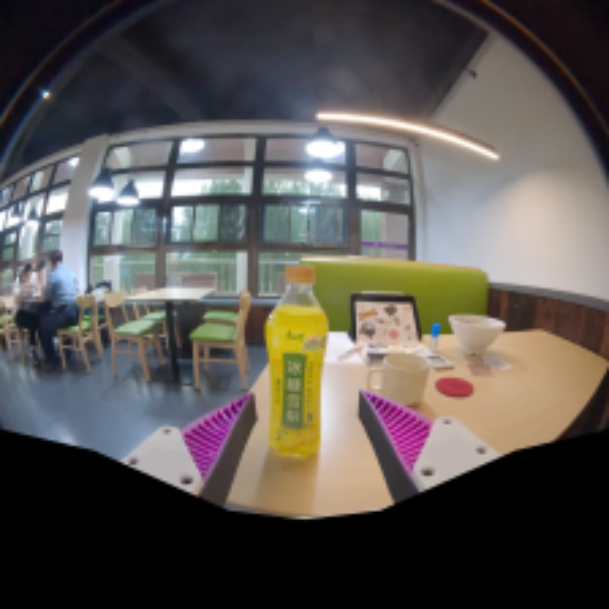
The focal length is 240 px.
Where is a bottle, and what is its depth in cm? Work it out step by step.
Location: (297, 327)
Edges: (270, 361), (322, 361)
Apparent span = 322 − 270 = 52 px
Physical span ≈ 5.0 cm
Depth = focal length × physical span ÷ apparent span = 240 × 5.0 ÷ 52 = 23.1 cm
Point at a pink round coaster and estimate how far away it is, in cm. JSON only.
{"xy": [455, 387], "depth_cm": 40.6}
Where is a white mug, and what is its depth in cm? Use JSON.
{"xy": [403, 376], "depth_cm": 35.5}
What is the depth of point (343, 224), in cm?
326.2
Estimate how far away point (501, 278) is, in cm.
149.9
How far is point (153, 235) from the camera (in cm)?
288.4
